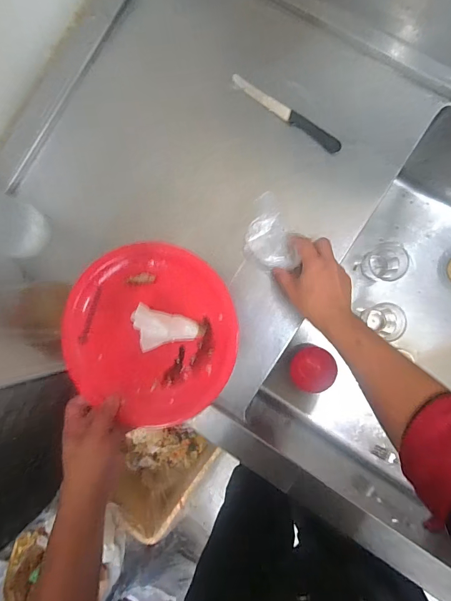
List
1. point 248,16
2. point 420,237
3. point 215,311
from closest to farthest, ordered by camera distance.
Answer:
1. point 215,311
2. point 248,16
3. point 420,237

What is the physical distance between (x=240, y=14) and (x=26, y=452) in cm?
80.6

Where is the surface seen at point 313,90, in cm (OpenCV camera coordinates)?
(14.1, -33.6, 58.4)

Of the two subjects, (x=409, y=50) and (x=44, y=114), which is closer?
(x=409, y=50)

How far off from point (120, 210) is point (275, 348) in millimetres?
340

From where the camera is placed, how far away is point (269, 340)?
0.601 metres

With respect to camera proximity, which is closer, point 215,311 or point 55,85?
point 215,311

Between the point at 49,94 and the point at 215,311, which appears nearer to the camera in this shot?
the point at 215,311

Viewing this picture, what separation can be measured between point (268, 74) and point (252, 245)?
11.23 inches

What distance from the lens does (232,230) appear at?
60.2cm

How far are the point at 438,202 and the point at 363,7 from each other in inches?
18.33

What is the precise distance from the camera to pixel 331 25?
1.803ft

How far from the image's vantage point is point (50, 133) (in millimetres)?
626

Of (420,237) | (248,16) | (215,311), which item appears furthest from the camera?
(420,237)

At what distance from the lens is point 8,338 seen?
59.7 centimetres

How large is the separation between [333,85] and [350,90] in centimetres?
2.7

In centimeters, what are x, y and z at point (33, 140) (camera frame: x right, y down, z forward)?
(-33.0, -27.6, 62.7)

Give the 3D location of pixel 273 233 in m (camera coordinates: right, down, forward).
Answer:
(0.078, -0.109, 0.593)

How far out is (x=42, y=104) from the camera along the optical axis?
63.8 cm

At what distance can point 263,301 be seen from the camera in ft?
1.959

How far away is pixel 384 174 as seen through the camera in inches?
23.37

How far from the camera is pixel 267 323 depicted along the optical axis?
23.61 inches

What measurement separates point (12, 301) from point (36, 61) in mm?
416
